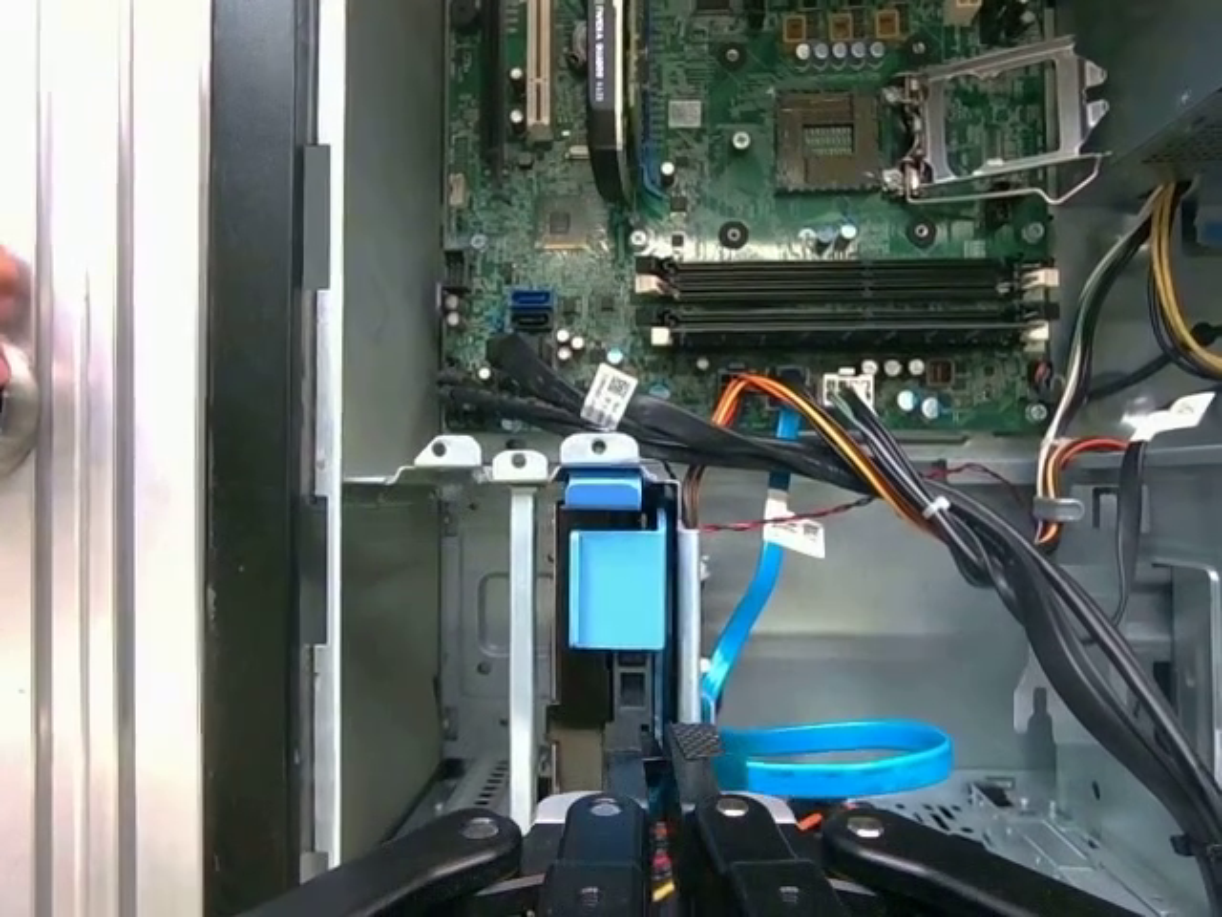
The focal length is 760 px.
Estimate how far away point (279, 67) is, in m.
0.158
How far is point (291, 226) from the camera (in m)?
0.157
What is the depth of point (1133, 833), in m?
0.253
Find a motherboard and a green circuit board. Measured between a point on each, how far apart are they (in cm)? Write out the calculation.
Motherboard: pixel (697, 195), depth: about 30.9 cm
Green circuit board: pixel (718, 75), depth: about 31.0 cm
Difference across the image: about 5.1 cm
Depth difference = 31.0 - 30.9 = 0.1 cm
Total distance = sqrt(difference across the image^2 + depth difference^2) = sqrt(5.1^2 + 0.1^2) = 5.1 cm
